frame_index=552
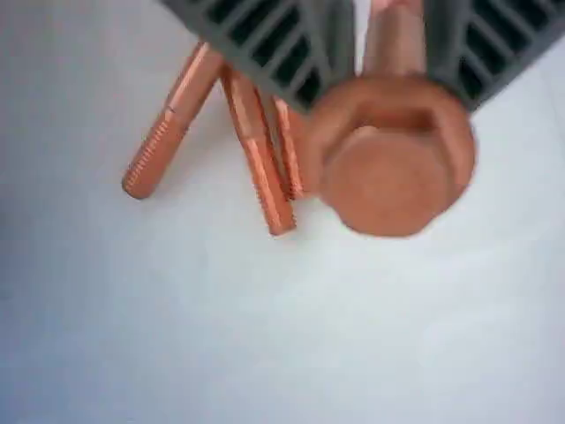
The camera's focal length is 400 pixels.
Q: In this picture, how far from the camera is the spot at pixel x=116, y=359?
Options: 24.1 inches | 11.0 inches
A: 11.0 inches
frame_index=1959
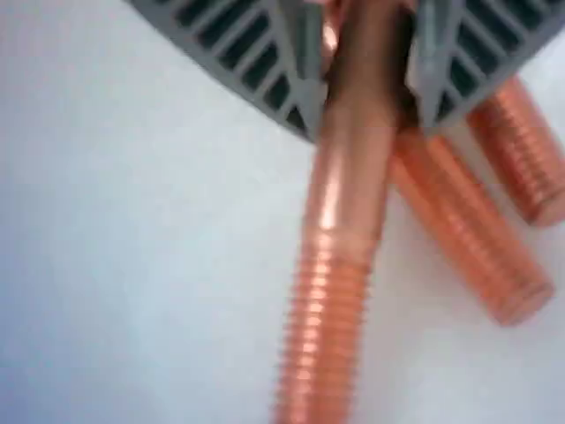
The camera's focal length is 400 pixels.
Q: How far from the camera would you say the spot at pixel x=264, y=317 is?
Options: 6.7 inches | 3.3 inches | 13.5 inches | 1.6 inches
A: 6.7 inches
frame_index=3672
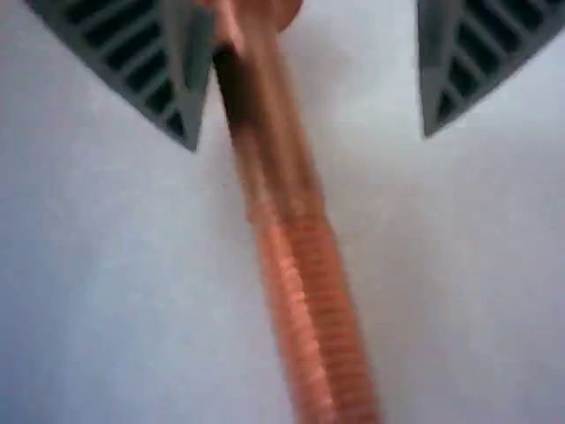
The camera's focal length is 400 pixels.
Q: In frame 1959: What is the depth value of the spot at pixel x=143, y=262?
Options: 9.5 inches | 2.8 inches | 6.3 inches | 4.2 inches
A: 6.3 inches
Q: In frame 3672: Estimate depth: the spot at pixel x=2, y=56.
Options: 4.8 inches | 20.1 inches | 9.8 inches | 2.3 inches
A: 4.8 inches
